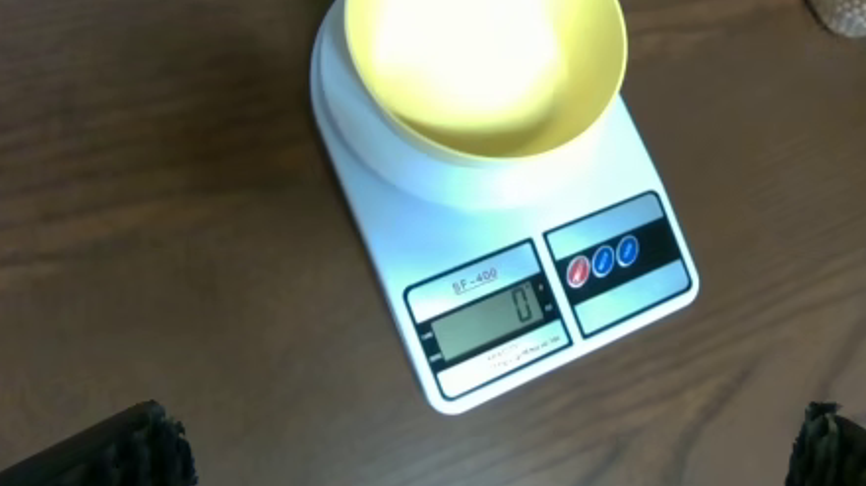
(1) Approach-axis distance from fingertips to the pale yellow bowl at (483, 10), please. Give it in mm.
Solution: 248
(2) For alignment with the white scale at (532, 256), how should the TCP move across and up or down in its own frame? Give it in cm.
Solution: 1.8 to the right and 7.6 down
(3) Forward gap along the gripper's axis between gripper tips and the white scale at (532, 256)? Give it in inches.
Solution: 7.8
